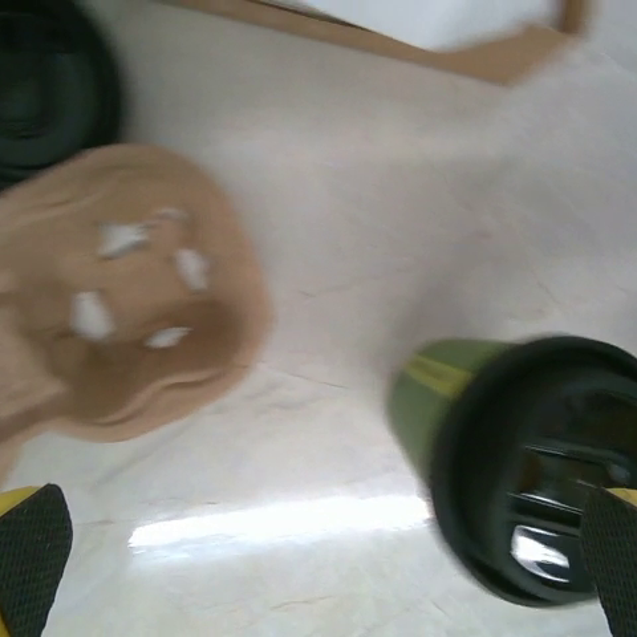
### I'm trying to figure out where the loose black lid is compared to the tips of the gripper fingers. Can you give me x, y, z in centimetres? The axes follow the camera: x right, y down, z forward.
(-13.1, -13.2, 12.1)

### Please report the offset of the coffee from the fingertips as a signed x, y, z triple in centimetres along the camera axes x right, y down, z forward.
(6.0, 0.3, 5.9)

